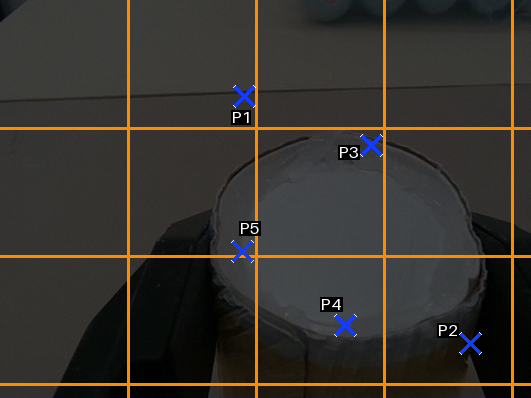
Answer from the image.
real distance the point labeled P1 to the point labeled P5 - 23 cm
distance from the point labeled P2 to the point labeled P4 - 3 cm
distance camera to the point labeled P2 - 8 cm
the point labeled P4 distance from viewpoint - 7 cm
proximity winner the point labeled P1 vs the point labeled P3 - the point labeled P3
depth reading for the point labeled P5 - 8 cm
